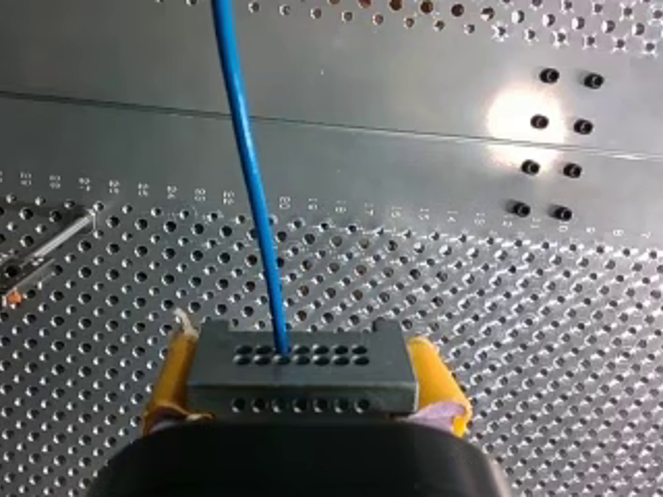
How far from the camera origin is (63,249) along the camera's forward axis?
1.439 ft

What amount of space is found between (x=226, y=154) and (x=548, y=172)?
22.4cm

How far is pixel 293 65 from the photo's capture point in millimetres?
416

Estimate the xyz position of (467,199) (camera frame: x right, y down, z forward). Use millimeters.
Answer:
(96, -34, 449)

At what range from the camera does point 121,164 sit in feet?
1.395

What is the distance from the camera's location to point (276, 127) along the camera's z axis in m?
0.425

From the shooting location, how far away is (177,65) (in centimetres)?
41.0

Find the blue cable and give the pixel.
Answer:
(251, 177)

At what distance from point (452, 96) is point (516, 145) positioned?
0.058 metres

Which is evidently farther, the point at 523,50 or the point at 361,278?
the point at 361,278

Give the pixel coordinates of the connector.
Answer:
(301,359)

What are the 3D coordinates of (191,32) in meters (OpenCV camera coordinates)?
(-0.091, -0.140, 0.405)

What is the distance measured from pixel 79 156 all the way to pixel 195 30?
0.117 m

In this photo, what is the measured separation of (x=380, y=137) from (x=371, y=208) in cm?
4.9

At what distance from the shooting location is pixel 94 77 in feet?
1.339

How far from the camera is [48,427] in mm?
479

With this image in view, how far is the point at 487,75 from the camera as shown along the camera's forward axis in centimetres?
42.6

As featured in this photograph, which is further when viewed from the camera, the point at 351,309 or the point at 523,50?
the point at 351,309

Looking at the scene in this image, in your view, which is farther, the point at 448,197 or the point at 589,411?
the point at 589,411
